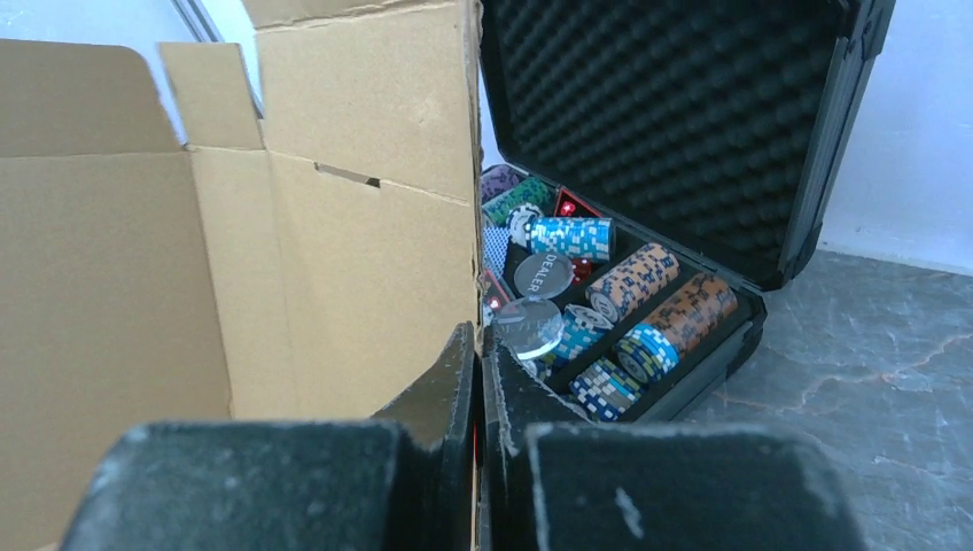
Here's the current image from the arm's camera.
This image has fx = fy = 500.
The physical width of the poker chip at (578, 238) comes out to 3.3 cm.
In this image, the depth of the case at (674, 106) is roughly 35.4 cm.
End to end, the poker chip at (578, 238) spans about 7.1 cm.
